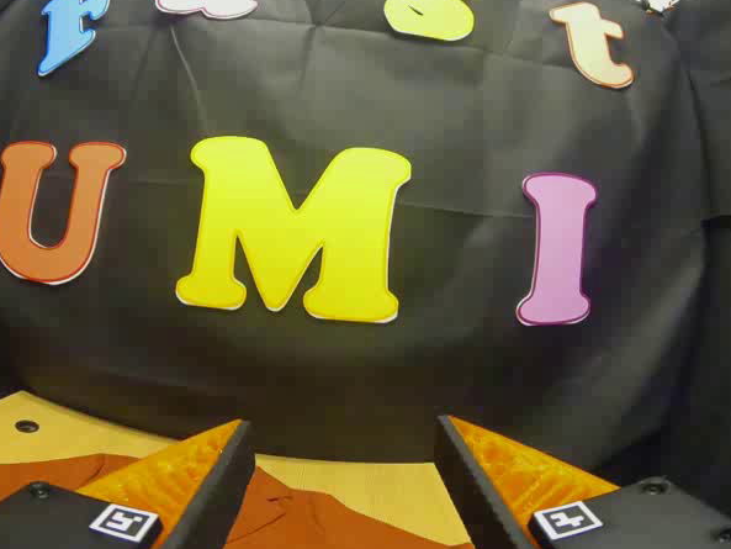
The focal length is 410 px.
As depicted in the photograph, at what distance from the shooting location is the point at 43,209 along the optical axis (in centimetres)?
55.1

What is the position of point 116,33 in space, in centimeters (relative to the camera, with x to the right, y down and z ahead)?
(-50.2, -54.4, 53.6)

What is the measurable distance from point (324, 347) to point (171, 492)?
55.0cm

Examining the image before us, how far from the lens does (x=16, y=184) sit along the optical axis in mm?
536

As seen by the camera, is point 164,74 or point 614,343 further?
point 614,343

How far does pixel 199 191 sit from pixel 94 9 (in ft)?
1.940

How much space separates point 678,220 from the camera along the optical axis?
2.186 feet

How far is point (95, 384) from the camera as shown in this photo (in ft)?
1.984

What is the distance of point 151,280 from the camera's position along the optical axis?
23.48 inches

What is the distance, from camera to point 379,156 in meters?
0.620

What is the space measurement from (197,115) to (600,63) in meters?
0.891

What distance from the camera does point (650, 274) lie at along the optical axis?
66.6 centimetres

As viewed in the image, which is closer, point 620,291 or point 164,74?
point 164,74

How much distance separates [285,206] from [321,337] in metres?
0.244

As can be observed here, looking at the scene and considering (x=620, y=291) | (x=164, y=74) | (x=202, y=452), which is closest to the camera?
(x=202, y=452)

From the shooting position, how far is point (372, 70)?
625 millimetres

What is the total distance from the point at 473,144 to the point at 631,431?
2.492ft

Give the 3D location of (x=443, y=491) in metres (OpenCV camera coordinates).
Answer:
(0.143, 0.446, 0.606)

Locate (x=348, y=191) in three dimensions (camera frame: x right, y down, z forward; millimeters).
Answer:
(-27, -148, 614)

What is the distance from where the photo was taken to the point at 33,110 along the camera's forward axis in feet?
1.719

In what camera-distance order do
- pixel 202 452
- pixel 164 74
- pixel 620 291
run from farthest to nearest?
pixel 620 291 > pixel 164 74 > pixel 202 452

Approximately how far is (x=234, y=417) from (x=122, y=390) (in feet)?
0.737
